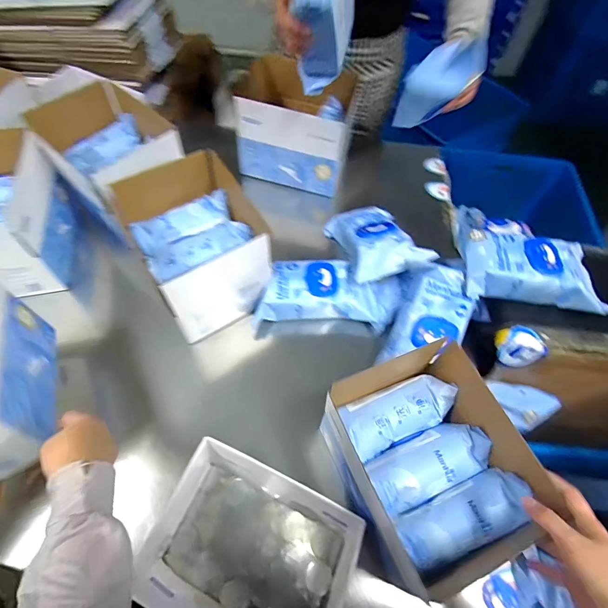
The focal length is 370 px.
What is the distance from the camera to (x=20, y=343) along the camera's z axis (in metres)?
0.548

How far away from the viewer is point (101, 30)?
951mm

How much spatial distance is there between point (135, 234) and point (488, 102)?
149.7 cm

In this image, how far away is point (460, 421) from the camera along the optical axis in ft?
1.897

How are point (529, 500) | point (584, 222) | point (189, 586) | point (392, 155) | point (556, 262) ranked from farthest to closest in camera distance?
1. point (584, 222)
2. point (392, 155)
3. point (556, 262)
4. point (189, 586)
5. point (529, 500)

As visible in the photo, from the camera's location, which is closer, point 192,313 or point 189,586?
point 189,586

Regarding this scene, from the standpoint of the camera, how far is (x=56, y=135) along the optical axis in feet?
2.579

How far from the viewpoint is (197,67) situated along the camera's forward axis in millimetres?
1400

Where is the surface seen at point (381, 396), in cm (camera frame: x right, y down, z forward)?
(11.7, 14.1, 56.3)

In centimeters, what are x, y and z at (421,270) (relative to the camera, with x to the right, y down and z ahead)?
(21.1, -6.0, 66.6)

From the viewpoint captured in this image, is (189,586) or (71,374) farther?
(71,374)

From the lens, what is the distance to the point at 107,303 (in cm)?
97.1

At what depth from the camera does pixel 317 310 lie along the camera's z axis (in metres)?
0.724

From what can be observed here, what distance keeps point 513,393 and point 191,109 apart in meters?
1.465

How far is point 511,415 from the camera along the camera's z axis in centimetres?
77.1

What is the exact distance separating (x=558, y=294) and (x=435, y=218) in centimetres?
40.1

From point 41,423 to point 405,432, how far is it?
0.508m

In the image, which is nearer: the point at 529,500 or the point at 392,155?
the point at 529,500

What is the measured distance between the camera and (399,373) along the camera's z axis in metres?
0.558

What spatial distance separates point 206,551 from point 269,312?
402mm

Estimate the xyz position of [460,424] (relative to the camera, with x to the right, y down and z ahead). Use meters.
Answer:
(0.237, 0.182, 0.561)

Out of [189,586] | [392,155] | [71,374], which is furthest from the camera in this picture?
[392,155]

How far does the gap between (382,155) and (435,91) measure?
1.197ft
